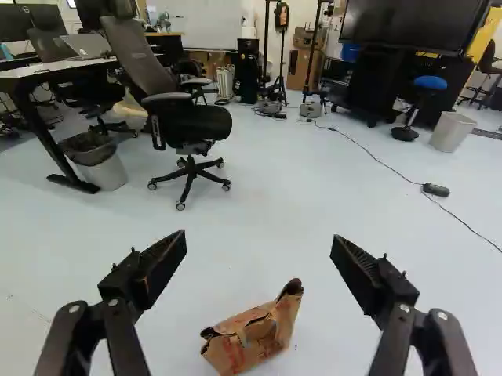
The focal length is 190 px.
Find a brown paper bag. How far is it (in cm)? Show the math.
Location: (270, 329)
Opposite edges: (207, 360), (299, 308)
Span in the image = √((299 − 207)² + (360 − 308)²) = 106 px
Actual span ≈ 34.5 cm
Distance from the camera = focal length × actual span ÷ span in the image = 190 × 34.5 ÷ 106 = 61.8 cm
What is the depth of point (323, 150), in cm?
220.9
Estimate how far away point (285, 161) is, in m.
1.99
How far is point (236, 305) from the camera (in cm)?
92.2
